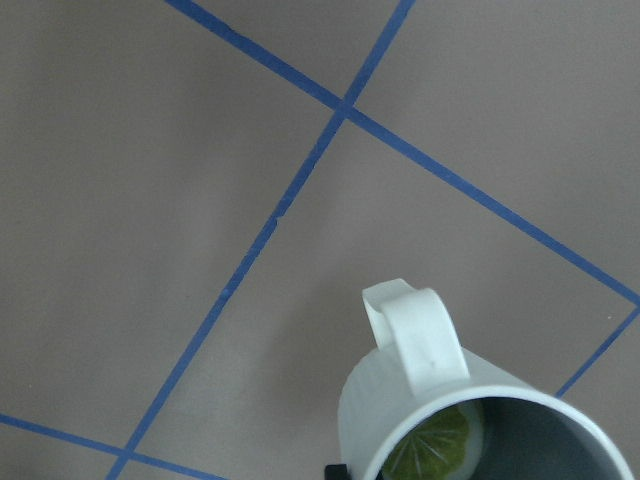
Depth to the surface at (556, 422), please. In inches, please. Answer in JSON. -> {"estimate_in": 7.2}
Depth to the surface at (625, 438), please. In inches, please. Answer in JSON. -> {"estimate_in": 23.0}
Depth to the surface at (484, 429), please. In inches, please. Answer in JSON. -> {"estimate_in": 8.5}
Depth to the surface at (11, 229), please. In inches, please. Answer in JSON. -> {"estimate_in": 14.0}
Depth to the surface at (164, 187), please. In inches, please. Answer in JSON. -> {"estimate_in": 14.2}
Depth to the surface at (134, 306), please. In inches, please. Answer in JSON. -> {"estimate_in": 15.7}
